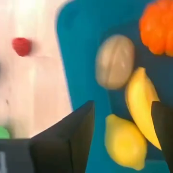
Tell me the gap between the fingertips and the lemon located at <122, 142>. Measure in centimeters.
Estimated at 6.2 cm.

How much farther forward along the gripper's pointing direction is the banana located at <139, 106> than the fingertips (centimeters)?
About 3.9 cm along the axis.

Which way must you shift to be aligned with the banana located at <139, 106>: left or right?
Right for the banana located at <139, 106>.

